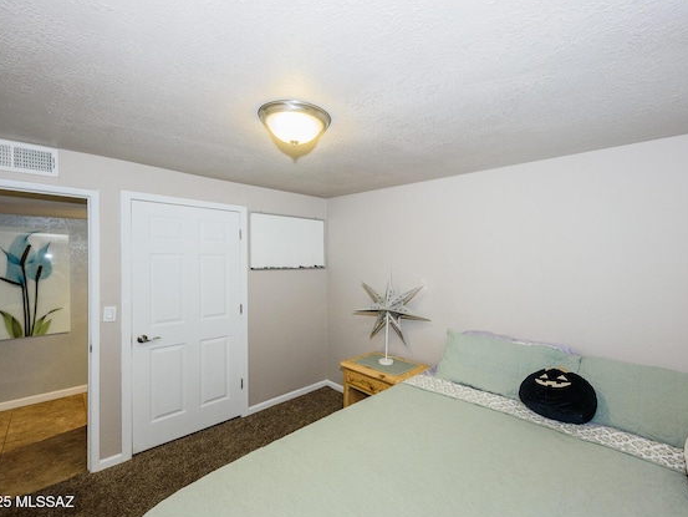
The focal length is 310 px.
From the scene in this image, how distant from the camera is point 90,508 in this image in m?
2.08

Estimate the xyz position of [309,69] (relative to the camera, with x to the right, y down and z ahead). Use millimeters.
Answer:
(-129, -731, 1224)

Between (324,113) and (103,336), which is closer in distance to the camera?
(324,113)

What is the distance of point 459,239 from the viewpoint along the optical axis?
2756 millimetres

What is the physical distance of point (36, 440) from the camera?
9.65 ft

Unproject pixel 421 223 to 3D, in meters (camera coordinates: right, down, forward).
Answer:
(0.77, -0.34, 3.03)

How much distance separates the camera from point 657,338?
182 cm

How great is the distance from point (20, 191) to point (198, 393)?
79.0 inches

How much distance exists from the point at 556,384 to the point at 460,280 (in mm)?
1144

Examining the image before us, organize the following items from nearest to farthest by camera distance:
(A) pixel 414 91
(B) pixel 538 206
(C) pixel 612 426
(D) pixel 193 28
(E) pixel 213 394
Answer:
(D) pixel 193 28
(A) pixel 414 91
(C) pixel 612 426
(B) pixel 538 206
(E) pixel 213 394

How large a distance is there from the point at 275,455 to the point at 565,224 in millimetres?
2366

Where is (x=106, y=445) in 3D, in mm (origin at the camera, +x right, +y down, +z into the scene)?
(-1783, 1412, 2487)

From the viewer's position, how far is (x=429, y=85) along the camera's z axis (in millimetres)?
1315

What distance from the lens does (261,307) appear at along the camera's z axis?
3358 mm

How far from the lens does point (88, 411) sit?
246 cm

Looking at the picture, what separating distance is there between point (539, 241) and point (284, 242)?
8.12 ft

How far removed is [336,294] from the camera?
151 inches

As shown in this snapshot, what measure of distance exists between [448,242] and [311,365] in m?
2.20

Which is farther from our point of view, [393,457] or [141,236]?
[141,236]

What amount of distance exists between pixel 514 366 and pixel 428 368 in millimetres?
874

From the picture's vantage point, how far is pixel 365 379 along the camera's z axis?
2.80m

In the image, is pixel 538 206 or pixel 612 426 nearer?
pixel 612 426

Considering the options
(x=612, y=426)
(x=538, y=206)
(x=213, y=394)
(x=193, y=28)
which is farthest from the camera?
(x=213, y=394)
